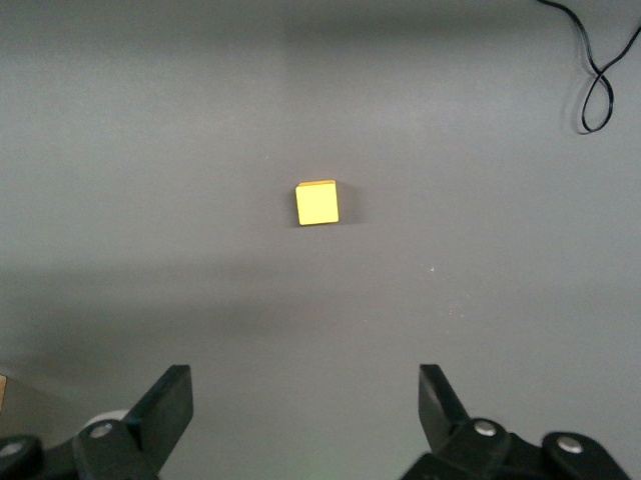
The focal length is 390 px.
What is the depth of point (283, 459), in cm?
64.6
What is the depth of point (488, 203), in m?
0.539
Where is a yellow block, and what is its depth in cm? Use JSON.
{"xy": [316, 199], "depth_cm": 49.7}
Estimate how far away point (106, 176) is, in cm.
54.6
